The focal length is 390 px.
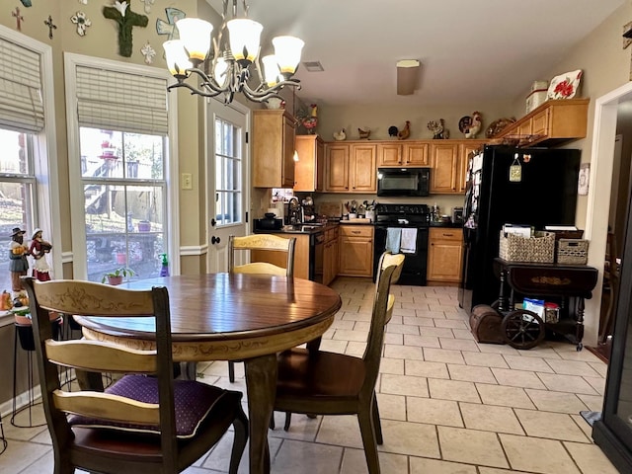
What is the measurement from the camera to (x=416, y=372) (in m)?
2.77

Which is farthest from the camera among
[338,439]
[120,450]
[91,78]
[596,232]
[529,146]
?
[529,146]

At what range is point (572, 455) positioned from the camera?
6.20 ft

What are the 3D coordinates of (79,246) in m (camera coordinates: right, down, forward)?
(-1.57, 0.06, 2.60)

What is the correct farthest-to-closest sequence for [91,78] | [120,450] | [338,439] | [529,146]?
[529,146] → [91,78] → [338,439] → [120,450]

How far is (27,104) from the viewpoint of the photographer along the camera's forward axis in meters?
2.20

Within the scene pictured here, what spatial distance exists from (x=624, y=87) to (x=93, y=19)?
12.1 feet

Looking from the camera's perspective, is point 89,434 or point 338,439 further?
point 338,439

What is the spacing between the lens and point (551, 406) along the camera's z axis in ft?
7.70

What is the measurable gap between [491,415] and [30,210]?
9.69 ft

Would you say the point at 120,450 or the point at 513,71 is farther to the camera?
the point at 513,71

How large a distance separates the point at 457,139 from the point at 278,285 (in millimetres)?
4775

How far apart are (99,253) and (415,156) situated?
460cm

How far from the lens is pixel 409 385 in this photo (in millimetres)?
2582

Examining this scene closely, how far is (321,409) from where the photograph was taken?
1.50 m

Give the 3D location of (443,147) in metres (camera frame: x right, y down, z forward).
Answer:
(1.91, -1.33, 5.84)

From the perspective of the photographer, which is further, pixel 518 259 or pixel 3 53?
pixel 518 259

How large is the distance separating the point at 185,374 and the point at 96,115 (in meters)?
1.80

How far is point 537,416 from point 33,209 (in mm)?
3191

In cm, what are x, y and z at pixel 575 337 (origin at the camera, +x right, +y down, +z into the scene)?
(217, 84, 328)

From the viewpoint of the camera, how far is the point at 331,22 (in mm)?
3285

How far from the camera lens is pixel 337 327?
371 cm

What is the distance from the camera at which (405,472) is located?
1.76m
